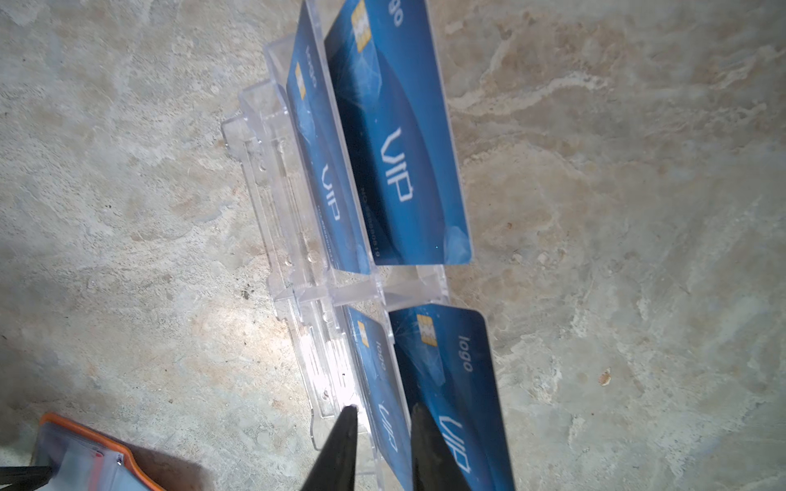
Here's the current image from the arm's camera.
- Up-down offset from the TCP line to the thin card at pixel (443, 353), per the wrist camera in cm?
= up 1.6
- hmm, the thin card at pixel (443, 353)... left of my hand or right?
= right
- Looking at this photo, what's the depth of the thin card at pixel (443, 353) in cm? Number only.
= 9.9
